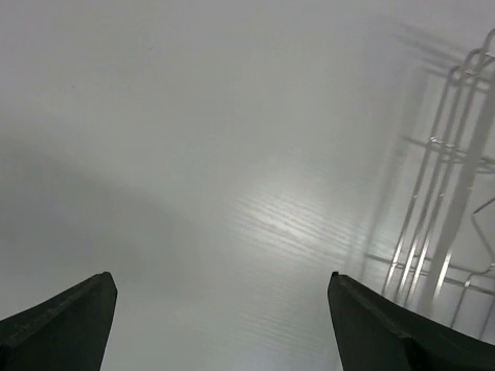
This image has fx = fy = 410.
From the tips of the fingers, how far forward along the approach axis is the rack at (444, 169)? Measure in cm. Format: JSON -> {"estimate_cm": 19.3}
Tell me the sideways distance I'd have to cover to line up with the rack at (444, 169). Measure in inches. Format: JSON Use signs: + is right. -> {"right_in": 7.5}
